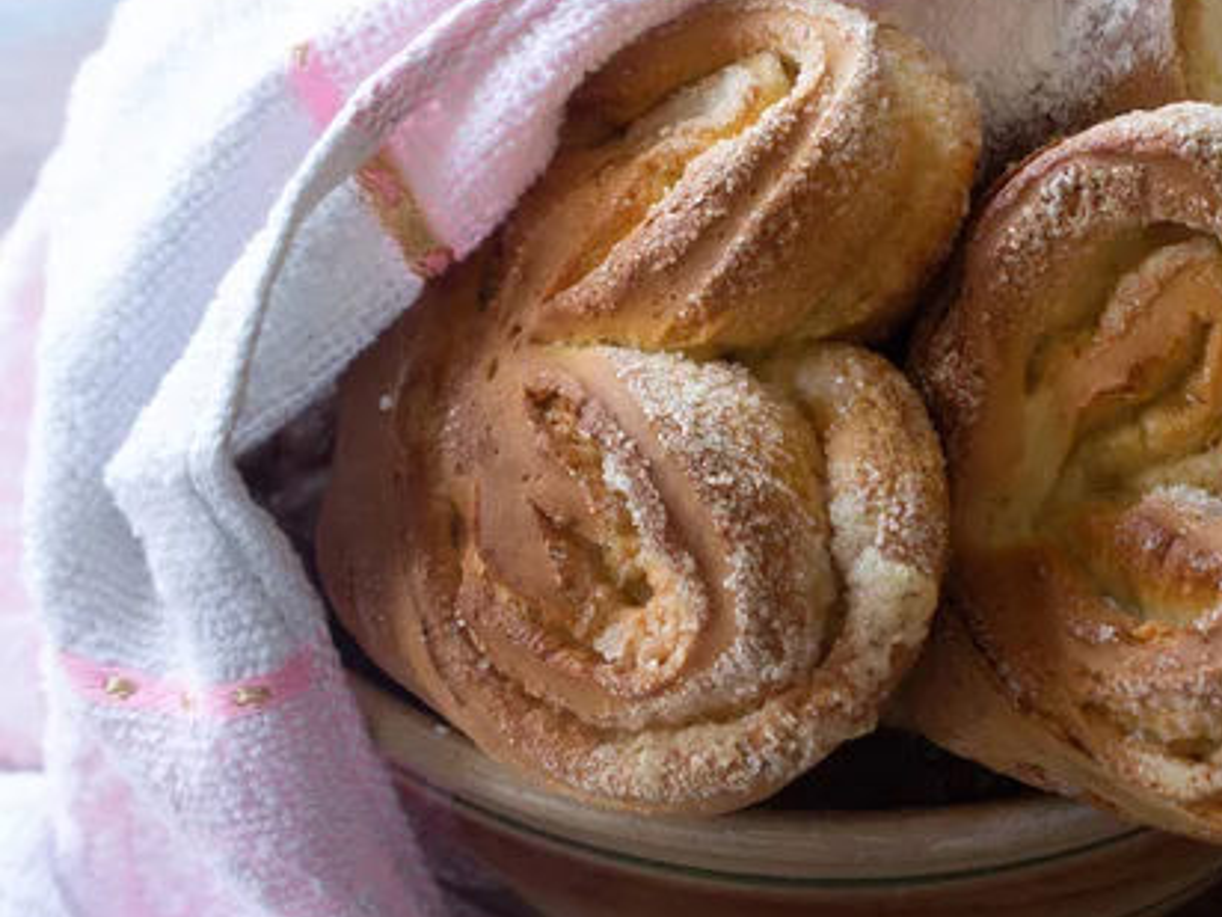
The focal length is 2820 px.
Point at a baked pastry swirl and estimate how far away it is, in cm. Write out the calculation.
Location: (668, 425)
Edge pixels: (532, 770), (834, 4)
Size in the image = √((834 - 532)² + (770 - 4)²) = 823 px
Actual size ≈ 11.5 cm
Depth = focal length · actual size / size in the image = 2820 · 11.5 / 823 = 39.4 cm
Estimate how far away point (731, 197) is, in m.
0.394
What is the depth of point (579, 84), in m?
0.424
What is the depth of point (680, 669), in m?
0.378
